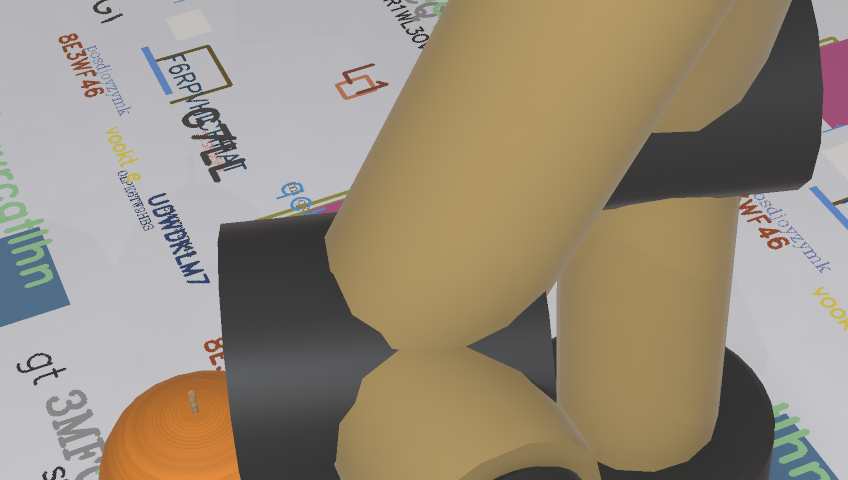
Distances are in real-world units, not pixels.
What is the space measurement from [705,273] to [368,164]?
0.571ft

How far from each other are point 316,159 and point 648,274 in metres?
0.30

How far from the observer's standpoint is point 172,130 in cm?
88.7

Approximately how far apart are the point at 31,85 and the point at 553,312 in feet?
1.06

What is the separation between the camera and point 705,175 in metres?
0.55

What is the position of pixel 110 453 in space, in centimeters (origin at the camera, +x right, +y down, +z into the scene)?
(-11.7, 8.0, 64.8)

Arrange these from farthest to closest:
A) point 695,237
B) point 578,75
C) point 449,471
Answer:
point 695,237, point 449,471, point 578,75

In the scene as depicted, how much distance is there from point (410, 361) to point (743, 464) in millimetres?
238

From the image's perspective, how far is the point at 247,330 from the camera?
474 millimetres

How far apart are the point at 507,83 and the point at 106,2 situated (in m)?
0.59

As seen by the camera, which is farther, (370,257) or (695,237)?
(695,237)

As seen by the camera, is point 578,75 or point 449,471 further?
point 449,471

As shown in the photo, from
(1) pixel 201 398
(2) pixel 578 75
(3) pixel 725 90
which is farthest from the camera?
(1) pixel 201 398

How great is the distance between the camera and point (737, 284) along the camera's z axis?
78.6cm

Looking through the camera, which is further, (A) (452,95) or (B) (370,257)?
(B) (370,257)

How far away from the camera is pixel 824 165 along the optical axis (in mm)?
843

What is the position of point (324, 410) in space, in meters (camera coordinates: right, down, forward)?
(-0.027, 0.047, 0.474)

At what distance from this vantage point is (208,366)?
765 millimetres

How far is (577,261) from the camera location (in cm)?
60.8

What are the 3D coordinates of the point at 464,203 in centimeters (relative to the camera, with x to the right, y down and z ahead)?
(1.0, -0.9, 44.5)

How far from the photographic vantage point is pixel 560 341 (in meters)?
0.65

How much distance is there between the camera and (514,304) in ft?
1.54

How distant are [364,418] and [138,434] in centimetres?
19.4
